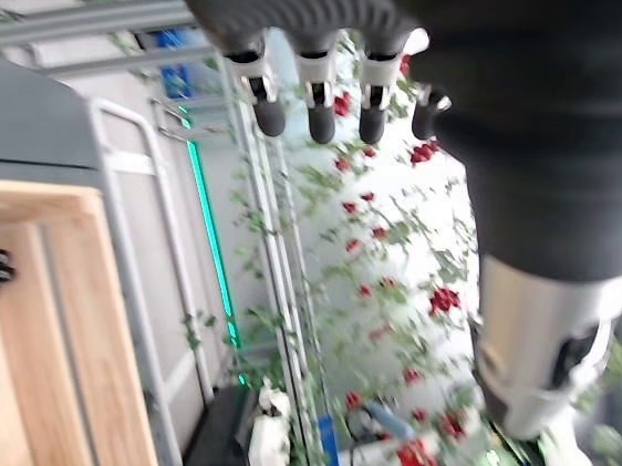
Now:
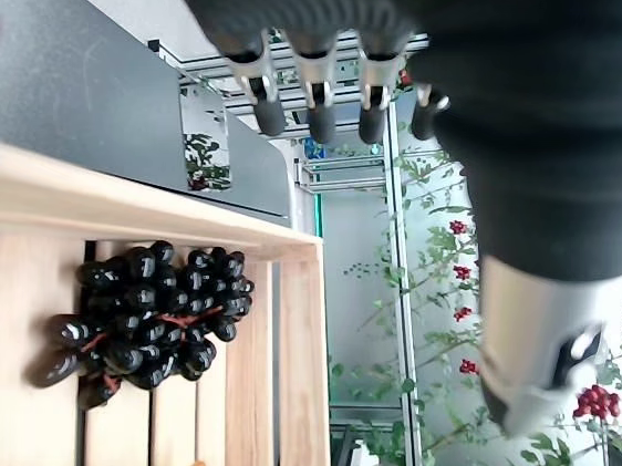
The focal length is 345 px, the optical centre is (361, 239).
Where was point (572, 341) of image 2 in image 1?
on the gripper
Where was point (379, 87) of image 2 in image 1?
on the gripper
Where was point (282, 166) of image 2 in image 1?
[80, 106]
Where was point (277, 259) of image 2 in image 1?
[37, 219]
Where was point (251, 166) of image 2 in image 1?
[15, 108]
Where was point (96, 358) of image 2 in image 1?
out of view
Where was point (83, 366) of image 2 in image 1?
out of view
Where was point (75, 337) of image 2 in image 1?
out of view
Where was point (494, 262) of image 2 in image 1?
on the gripper
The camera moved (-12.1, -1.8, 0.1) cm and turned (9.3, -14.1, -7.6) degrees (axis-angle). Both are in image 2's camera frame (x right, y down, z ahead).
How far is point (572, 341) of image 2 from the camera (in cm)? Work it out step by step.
Match in image 1: it moves with the camera, so can't triangulate
Depth: about 6.6 cm
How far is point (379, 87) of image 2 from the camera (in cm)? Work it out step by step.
Match in image 1: it moves with the camera, so can't triangulate
Depth: about 14.6 cm
